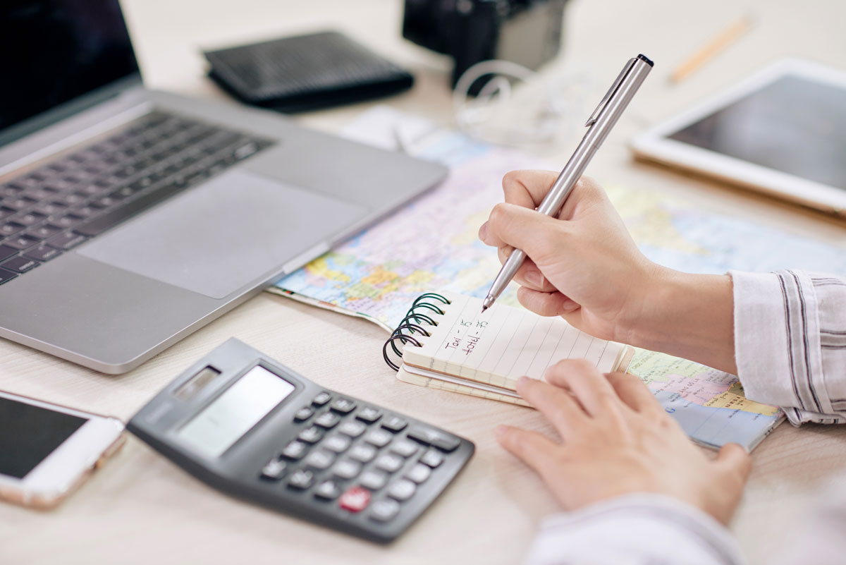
[INFO] the pen clip at column 610, row 92 camera depth: 49 cm
[INFO] the laptop key at column 126, row 211 camera range: 56 cm
[INFO] range the pen clip at column 610, row 92 to the black calculator at column 299, row 445: 21 cm
[INFO] camera depth of the spiral notepad at column 487, row 347: 47 cm
[INFO] closer: pixel column 170, row 351 or the pencil at column 711, row 48: Pixel column 170, row 351
[INFO] camera range to the silver pen at column 580, row 159: 49 cm
